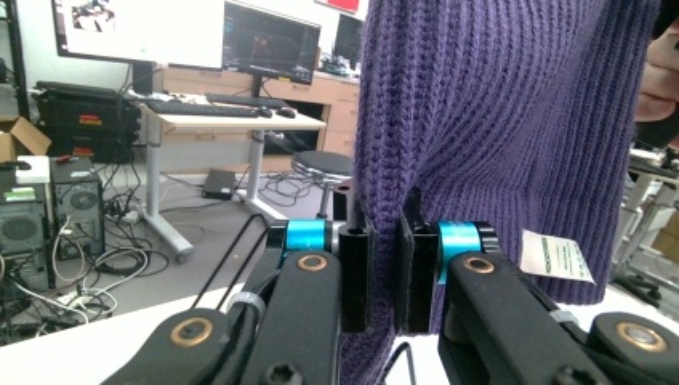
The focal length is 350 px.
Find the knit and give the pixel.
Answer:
[498, 121]

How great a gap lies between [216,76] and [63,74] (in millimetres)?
1055

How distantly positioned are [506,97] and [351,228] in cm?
7.0

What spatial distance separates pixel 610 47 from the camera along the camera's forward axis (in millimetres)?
146

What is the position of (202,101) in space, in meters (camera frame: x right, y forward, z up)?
(-0.654, 1.652, 0.430)

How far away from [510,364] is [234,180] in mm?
2498

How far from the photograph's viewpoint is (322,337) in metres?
0.052

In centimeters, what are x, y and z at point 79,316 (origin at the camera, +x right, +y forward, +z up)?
(-86.9, 114.9, -41.5)

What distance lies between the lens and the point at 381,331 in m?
0.095

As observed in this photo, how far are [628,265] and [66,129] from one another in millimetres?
3923

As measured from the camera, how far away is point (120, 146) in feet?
7.896

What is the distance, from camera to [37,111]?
2.200 m

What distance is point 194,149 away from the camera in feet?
5.749

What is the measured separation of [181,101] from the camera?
4.895 ft

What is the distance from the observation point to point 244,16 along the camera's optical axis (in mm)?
1693

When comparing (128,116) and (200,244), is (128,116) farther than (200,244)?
Yes

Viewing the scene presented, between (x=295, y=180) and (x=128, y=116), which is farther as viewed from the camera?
(x=295, y=180)

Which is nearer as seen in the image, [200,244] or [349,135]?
[200,244]
